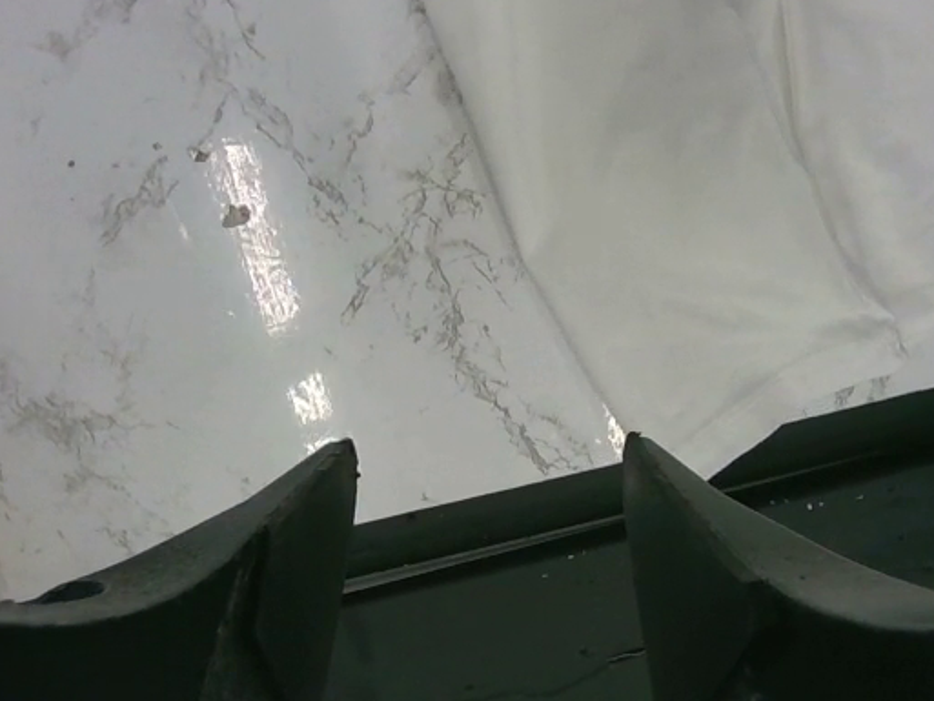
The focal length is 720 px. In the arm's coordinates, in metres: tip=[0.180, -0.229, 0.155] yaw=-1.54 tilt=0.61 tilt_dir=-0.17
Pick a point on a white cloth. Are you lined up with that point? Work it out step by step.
White cloth: at (772, 148)
Going straight down, the gripper lands at: (441, 314)
Offset right in the image ~ 0.133 m
Offset up in the image ~ 0.064 m
Image right, in the arm's axes = (cos(yaw), sin(yaw)) = (cos(-1.54), sin(-1.54)) = (0.031, -1.000)
Image up, in the arm's axes = (-sin(yaw), cos(yaw)) = (1.000, 0.031)
Move = offset right * image right + offset up * image up = 0.133 * (0.031, -1.000) + 0.064 * (1.000, 0.031) = (0.068, -0.131) m
Goal = tip + move = (0.180, -0.229) + (0.068, -0.131) = (0.248, -0.360) m
Length of the move = sqrt(0.068**2 + (-0.131)**2) = 0.148 m
Lined up (within 0.02 m)? 0.148 >= 0.02, so no
